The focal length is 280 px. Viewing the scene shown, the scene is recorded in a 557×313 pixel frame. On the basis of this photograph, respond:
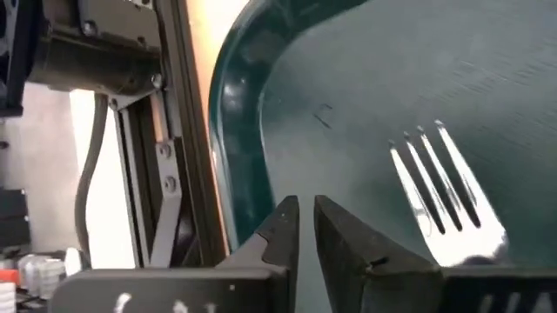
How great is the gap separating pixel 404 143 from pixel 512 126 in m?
0.037

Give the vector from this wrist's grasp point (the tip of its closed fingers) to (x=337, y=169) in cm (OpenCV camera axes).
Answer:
(1.7, -1.4, 2.8)

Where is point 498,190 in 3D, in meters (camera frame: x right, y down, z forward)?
(0.082, 0.012, 0.105)

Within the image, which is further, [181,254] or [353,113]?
[181,254]

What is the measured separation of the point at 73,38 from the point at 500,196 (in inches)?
7.91

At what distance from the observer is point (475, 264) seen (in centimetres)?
11.1

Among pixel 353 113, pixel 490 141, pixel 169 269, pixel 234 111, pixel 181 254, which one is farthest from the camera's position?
pixel 181 254

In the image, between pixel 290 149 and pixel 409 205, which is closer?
pixel 409 205

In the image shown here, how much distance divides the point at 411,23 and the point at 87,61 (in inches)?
6.28

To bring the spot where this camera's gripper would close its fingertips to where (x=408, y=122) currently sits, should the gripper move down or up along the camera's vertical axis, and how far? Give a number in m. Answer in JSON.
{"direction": "up", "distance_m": 0.035}

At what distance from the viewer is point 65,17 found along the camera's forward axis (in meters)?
0.133

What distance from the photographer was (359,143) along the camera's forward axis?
0.131m

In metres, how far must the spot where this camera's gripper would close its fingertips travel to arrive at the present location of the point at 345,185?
0.035

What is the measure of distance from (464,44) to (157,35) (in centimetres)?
15.1

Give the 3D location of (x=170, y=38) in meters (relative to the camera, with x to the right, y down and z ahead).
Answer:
(-0.065, -0.071, 0.164)

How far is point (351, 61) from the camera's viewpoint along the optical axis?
0.129m

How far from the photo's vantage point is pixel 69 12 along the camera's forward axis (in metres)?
0.132

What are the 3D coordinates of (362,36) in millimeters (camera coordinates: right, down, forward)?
(36, -55, 125)

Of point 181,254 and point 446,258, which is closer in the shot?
point 446,258

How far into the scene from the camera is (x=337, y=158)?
5.40 inches

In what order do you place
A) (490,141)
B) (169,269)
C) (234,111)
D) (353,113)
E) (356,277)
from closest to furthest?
1. (169,269)
2. (356,277)
3. (490,141)
4. (353,113)
5. (234,111)

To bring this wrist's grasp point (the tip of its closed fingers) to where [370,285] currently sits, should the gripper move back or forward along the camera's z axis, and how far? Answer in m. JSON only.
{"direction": "back", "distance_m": 0.054}

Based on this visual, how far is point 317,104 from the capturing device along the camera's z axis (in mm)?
140

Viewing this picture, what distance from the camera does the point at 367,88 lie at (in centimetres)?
12.6

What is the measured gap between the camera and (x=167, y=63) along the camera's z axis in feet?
0.583

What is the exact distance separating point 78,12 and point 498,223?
0.666ft
